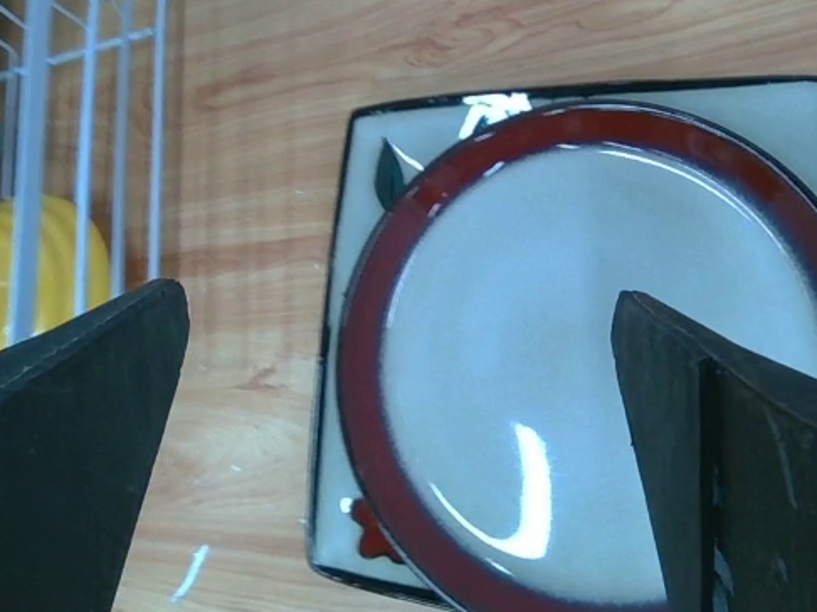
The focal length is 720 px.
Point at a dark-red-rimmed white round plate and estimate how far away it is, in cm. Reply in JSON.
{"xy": [602, 199], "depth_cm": 28.9}
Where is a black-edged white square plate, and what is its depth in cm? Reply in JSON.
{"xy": [780, 111], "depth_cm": 27.4}
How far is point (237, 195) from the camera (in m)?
0.386
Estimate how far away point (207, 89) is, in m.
0.409
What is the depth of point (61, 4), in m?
0.470
